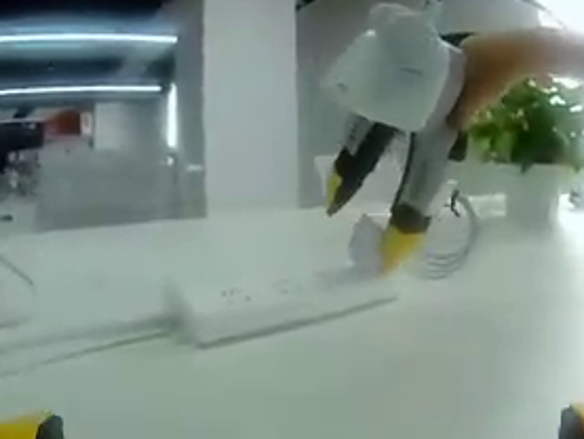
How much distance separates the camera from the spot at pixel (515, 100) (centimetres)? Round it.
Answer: 91 cm
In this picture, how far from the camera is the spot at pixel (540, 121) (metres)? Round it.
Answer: 0.86 m
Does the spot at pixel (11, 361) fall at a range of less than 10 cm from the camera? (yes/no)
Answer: no
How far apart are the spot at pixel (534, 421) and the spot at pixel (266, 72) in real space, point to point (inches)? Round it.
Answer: 130 in
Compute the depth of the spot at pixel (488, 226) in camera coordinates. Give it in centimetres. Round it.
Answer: 82 cm
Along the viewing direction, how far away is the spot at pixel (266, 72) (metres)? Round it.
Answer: 3.25 m
